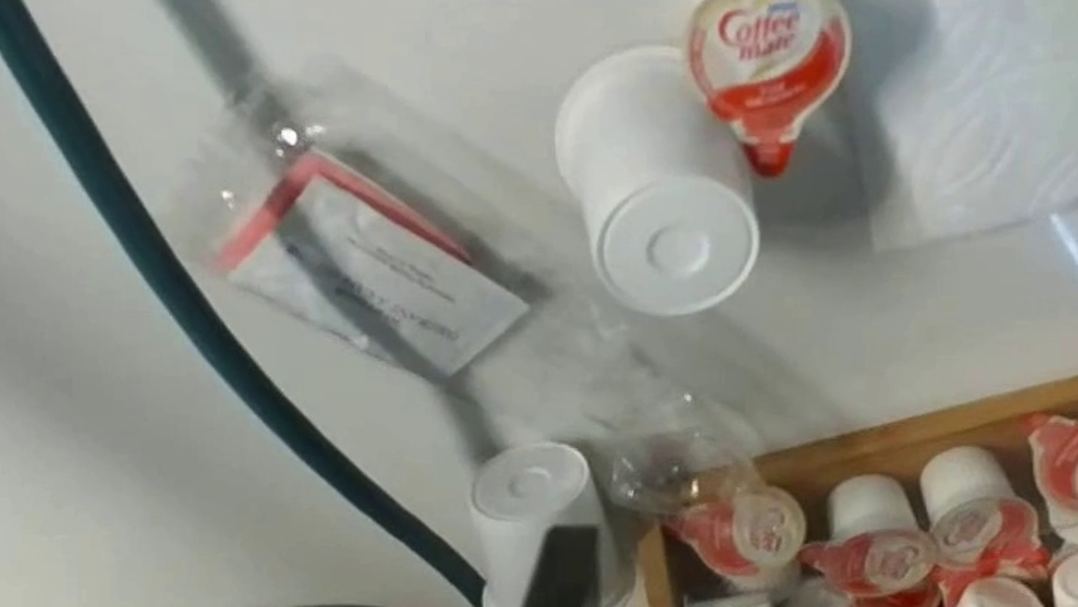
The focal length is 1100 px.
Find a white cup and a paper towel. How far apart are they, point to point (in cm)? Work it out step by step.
White cup: pixel (653, 168), depth ≈ 23.2 cm
Paper towel: pixel (1012, 111), depth ≈ 27.5 cm
Offset across the image ≈ 9.2 cm
Depth offset = 27.5 - 23.2 = 4.3 cm
Straight-line distance = sqrt(offset across the image^2 + depth offset^2) = sqrt(9.2^2 + 4.3^2) = 10.2 cm
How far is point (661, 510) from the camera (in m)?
0.35
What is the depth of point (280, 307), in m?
0.29
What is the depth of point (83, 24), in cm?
23.4
